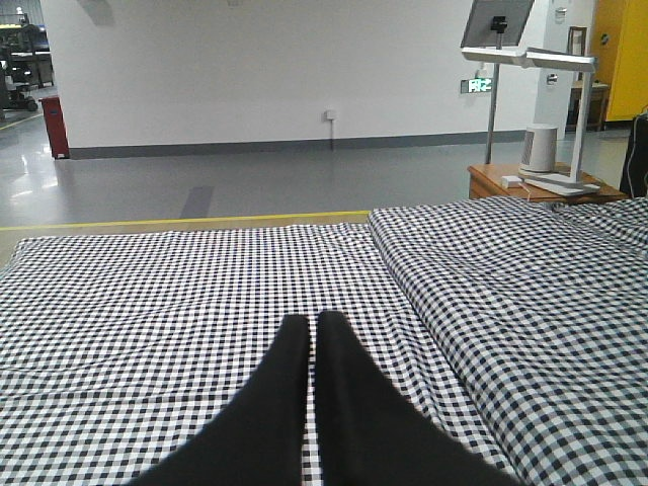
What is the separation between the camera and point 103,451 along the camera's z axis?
704mm

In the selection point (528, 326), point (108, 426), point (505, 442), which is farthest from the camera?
point (528, 326)

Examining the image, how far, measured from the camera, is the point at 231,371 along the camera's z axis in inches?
34.22

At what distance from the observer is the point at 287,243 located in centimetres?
139.0

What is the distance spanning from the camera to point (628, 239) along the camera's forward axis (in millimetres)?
1239

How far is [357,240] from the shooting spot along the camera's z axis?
54.95 inches

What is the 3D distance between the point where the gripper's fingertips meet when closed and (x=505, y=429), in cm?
66.2

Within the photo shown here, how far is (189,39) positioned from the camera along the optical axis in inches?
173.43

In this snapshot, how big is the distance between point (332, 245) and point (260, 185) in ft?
8.12

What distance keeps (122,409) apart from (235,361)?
0.20 meters

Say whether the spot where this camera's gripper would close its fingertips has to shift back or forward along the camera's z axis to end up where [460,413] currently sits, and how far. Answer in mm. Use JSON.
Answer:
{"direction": "forward", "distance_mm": 635}

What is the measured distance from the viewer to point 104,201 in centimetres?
350.8

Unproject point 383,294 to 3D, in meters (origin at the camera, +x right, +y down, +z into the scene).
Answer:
(0.154, 0.160, 1.105)

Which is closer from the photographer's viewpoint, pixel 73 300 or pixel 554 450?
pixel 554 450

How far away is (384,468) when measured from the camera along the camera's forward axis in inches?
2.40

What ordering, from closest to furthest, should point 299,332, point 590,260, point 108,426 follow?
point 299,332, point 108,426, point 590,260

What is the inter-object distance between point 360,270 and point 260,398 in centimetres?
114.3

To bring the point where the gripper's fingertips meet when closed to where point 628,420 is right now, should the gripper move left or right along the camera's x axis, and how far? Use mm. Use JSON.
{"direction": "right", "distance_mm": 385}

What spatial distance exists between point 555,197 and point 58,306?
4.970ft

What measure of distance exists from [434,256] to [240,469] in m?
1.12

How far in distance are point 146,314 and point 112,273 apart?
246 millimetres

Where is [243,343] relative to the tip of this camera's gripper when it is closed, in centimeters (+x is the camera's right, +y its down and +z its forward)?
(-13.2, 19.9, 82.2)

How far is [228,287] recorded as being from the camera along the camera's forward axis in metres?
1.16

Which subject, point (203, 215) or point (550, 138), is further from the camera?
point (203, 215)

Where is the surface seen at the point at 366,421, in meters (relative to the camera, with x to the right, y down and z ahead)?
(0.008, 0.029, 0.073)

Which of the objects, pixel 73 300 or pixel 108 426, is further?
pixel 73 300

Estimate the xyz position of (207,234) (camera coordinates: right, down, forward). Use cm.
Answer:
(-31.6, 3.7, 148.9)
